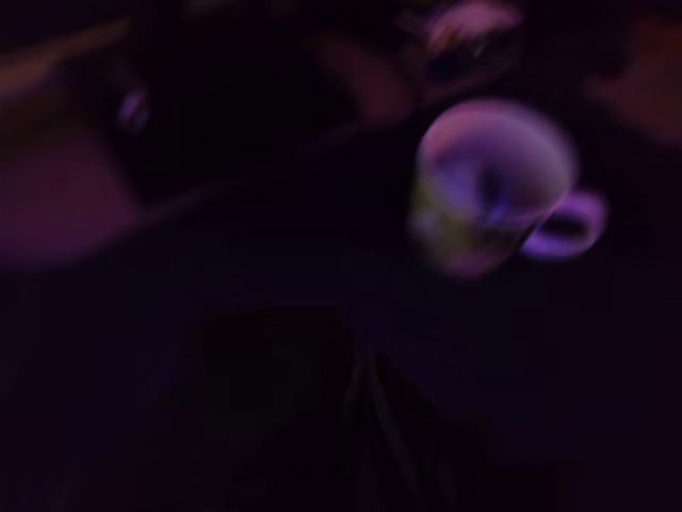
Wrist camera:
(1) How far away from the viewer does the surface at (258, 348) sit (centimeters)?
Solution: 26.7 centimeters
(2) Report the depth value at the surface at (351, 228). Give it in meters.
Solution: 0.308 meters
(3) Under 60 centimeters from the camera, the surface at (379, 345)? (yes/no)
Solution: yes
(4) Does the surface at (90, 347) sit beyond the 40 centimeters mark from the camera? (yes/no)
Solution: no
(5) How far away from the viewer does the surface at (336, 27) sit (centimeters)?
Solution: 42.6 centimeters
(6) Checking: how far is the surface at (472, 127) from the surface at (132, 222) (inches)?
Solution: 8.5 inches
